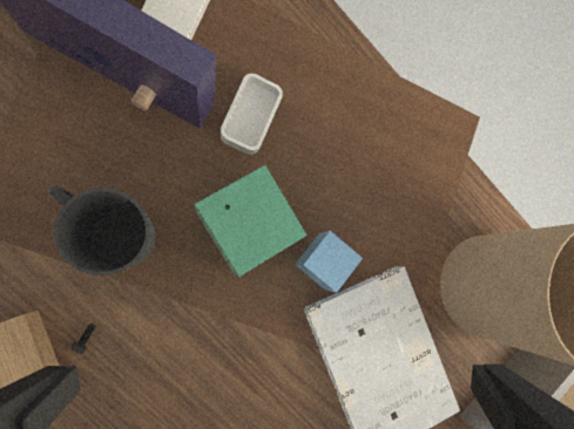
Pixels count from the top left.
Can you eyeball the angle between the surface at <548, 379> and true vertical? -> Approximately 19 degrees
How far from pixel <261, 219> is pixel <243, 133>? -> Approximately 13.0 centimeters
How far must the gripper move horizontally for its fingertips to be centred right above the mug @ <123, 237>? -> Approximately 11.6 centimeters
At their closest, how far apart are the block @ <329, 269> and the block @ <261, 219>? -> Approximately 2.1 centimeters
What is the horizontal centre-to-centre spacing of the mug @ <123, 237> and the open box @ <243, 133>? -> Approximately 19.7 centimeters
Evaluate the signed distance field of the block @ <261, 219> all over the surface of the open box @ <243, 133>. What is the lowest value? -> Approximately 3.0 centimeters
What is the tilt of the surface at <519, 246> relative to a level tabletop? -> Approximately 89 degrees
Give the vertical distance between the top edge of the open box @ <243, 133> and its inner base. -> Approximately 1.7 centimeters
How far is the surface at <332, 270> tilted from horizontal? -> Approximately 0 degrees
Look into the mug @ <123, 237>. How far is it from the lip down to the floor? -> Approximately 9.2 centimeters
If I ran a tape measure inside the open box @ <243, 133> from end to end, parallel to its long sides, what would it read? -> Approximately 7.6 centimeters
